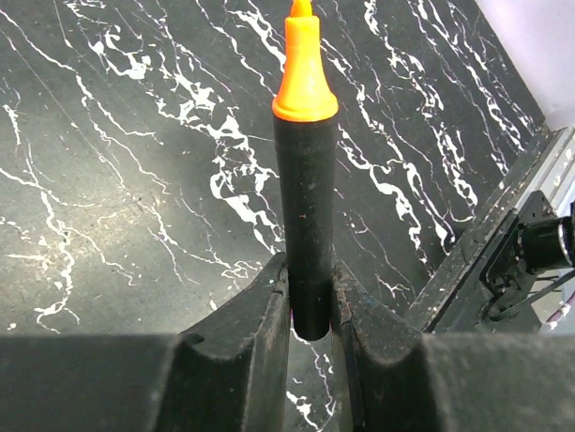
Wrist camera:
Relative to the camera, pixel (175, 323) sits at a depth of 29.3 cm.
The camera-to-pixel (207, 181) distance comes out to 32.9 cm.
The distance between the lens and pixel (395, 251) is 40.7 cm.
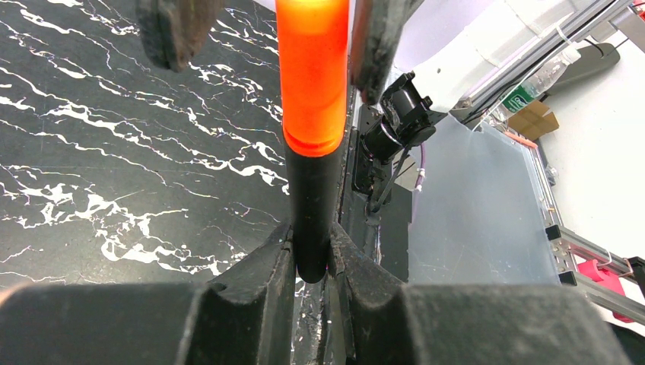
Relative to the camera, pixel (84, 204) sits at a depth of 32.3 cm.
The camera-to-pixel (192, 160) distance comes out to 40.4 cm.
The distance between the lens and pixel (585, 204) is 211.6 cm.
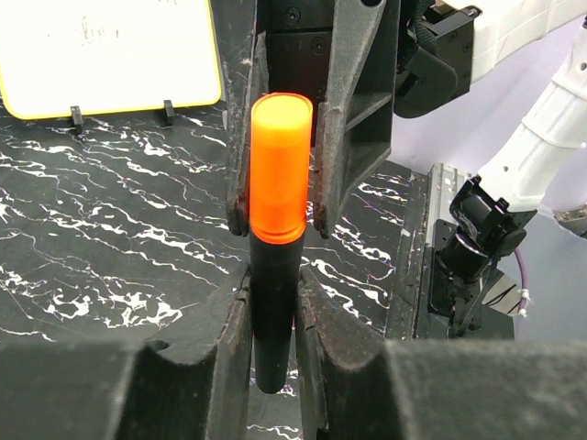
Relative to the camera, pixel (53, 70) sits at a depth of 59.4 cm.
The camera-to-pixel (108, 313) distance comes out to 40.8 cm.
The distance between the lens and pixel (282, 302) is 12.4 cm.
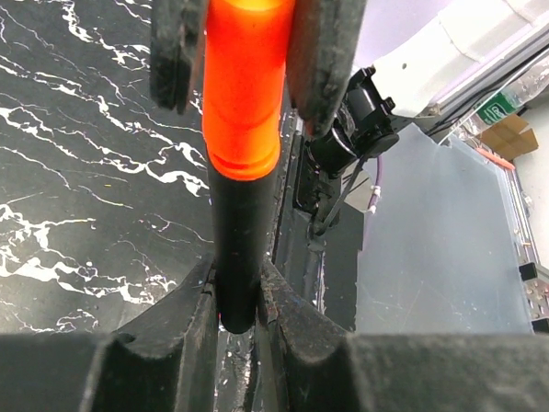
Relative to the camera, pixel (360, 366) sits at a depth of 3.3 cm.
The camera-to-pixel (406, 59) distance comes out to 42.8 cm.
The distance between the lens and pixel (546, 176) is 252.3 cm.
